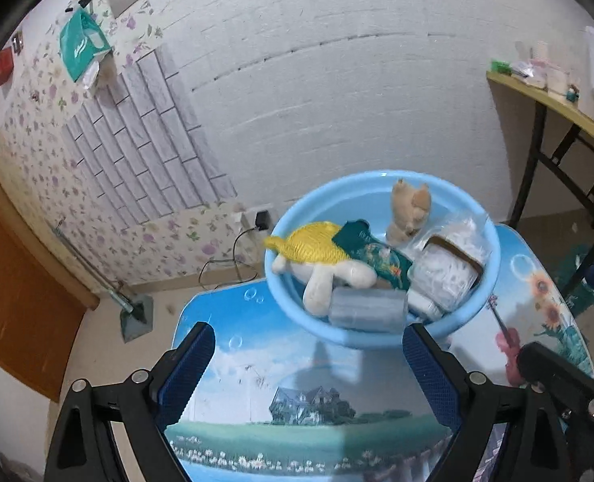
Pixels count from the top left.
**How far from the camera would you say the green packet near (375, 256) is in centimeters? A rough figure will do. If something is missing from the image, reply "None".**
Somewhere near 21 centimetres.

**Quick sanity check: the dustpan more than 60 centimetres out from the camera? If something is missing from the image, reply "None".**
yes

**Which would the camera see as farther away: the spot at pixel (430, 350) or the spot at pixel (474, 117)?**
That's the spot at pixel (474, 117).

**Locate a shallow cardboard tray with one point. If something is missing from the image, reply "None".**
None

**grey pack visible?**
yes

